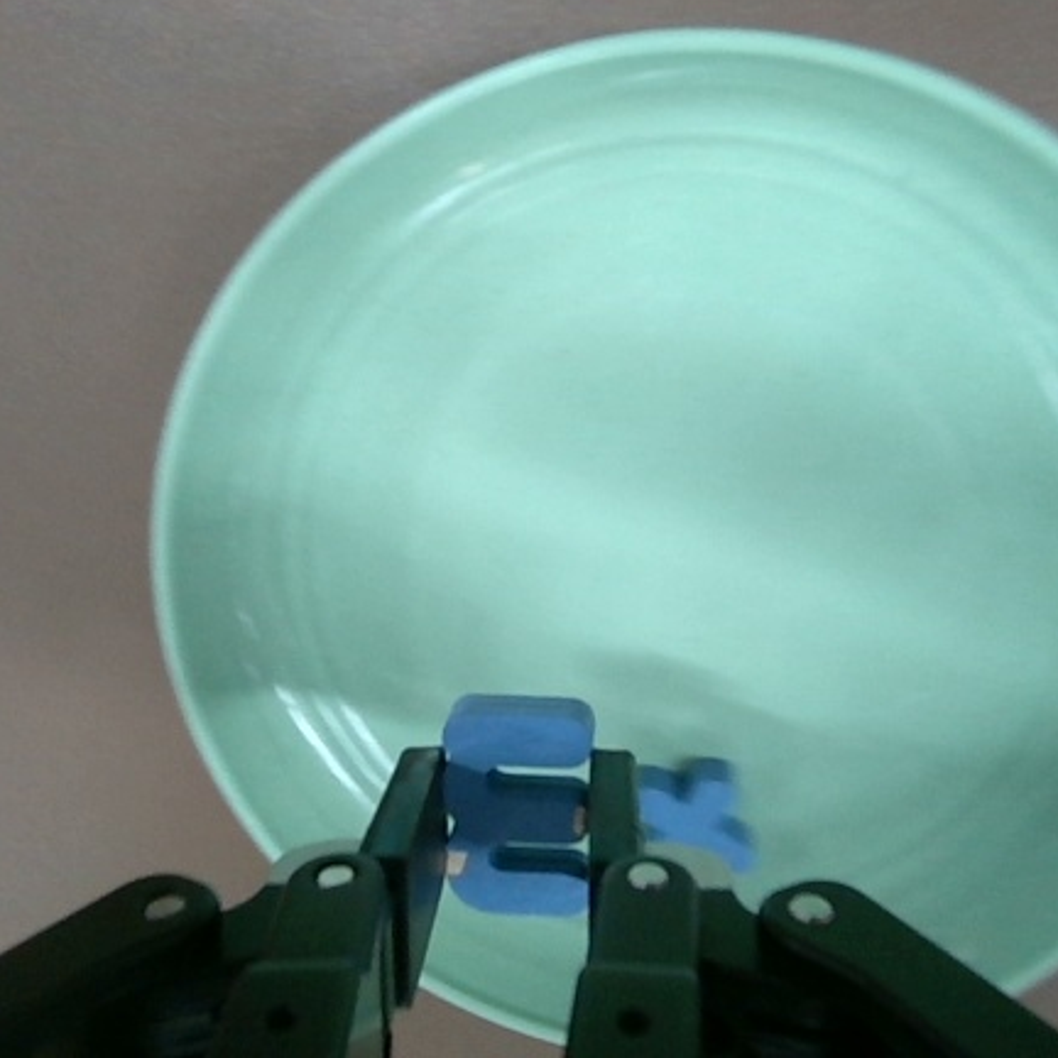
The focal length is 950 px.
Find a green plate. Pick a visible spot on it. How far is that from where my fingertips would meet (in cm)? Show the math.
Where the fingertips would meet: at (513, 839), depth ≈ 16.4 cm
Green plate: at (811, 373), depth ≈ 17.7 cm
Forward = object depth − fingertip depth = 17.7 − 16.4 = 1.3 cm
Right of the fingertips ≈ 5.5 cm
Down from the fingertips ≈ -8.2 cm
Total distance = √(forward² + right² + down²) = √(1.3² + 5.5² + (-8.2)²) = 10.0 cm
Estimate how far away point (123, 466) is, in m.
0.206
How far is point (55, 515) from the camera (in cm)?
21.1
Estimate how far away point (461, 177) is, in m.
0.165
